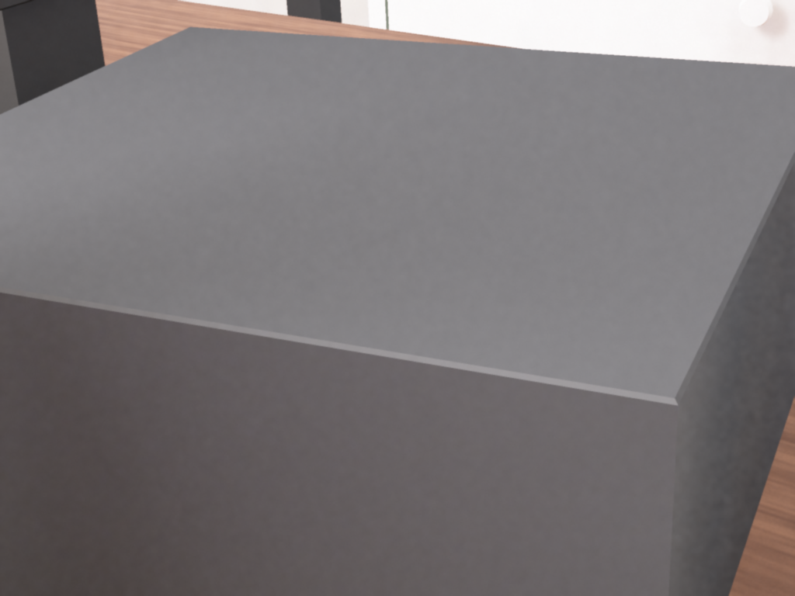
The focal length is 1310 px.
How far is the surface at (x=29, y=189) to the surface at (x=559, y=176)?
roughly 129 mm
If you stretched a string from the surface at (x=182, y=518) straight to the surface at (x=213, y=270), how long would it be?
roughly 53 mm
Tell me the distance between the camera and the surface at (x=30, y=369).
roughly 276 mm
